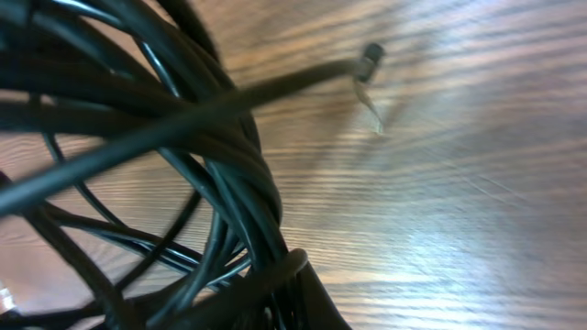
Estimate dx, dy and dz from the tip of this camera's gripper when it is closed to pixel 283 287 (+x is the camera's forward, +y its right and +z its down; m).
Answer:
(-0.020, -0.002, -0.004)

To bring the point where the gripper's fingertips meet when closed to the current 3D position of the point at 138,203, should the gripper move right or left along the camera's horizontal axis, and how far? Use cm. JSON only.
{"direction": "left", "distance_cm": 16.4}

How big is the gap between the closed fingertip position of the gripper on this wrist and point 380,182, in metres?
0.103

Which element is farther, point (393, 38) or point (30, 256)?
point (30, 256)

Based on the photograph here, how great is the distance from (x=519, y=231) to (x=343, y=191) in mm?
94

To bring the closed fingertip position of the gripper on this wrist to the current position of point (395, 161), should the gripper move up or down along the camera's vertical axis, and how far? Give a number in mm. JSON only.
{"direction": "up", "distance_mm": 36}

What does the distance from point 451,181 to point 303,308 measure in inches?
5.08

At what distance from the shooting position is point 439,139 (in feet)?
0.511

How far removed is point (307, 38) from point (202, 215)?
180mm

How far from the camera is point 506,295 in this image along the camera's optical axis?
0.163 metres

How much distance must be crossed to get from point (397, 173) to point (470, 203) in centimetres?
4.0

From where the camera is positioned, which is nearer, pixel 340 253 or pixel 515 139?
pixel 515 139

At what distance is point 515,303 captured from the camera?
0.162m

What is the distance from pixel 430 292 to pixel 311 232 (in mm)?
85

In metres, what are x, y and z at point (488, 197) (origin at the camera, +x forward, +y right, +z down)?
(0.153, 0.102, 0.018)

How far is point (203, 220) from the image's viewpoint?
273mm

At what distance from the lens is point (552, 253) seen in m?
0.146

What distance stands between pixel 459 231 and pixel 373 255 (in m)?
0.055

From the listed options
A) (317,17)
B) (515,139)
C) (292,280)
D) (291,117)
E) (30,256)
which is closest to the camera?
(292,280)

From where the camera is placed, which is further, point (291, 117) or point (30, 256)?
point (30, 256)

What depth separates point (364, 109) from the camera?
17.0 centimetres

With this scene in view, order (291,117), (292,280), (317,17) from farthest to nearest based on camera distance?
(291,117)
(317,17)
(292,280)

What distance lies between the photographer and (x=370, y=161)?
0.585 ft

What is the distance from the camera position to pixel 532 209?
0.145m

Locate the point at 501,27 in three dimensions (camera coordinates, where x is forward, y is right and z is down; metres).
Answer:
(0.130, 0.093, -0.060)

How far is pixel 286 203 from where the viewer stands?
0.717 ft

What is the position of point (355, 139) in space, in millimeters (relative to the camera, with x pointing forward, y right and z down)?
(179, 39, -14)
